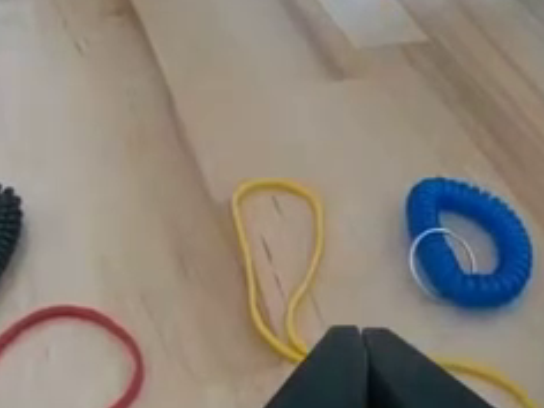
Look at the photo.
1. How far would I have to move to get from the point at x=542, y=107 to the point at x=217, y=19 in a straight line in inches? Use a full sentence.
A string stretched from the point at x=542, y=107 to the point at x=217, y=19 would measure 6.2 inches.
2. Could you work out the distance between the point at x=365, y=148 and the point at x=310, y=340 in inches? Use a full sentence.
The distance from the point at x=365, y=148 to the point at x=310, y=340 is 4.0 inches.
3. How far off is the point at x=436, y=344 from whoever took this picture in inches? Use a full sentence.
The camera sees the point at x=436, y=344 at a depth of 8.9 inches.
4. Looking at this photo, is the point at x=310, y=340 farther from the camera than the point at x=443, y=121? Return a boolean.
false
